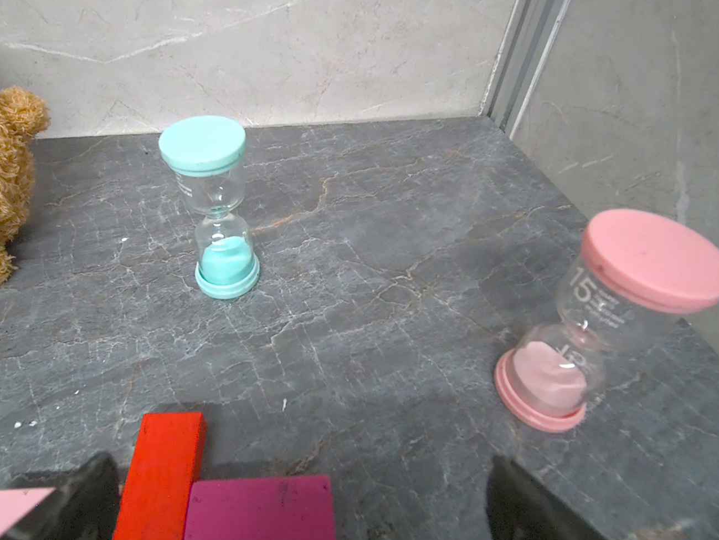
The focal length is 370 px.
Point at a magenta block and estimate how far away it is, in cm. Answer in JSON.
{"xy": [258, 522], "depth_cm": 15.0}
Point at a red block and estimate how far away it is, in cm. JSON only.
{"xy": [161, 491], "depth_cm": 15.7}
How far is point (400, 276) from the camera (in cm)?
26.0
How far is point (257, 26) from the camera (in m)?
0.376
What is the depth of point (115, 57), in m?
0.378
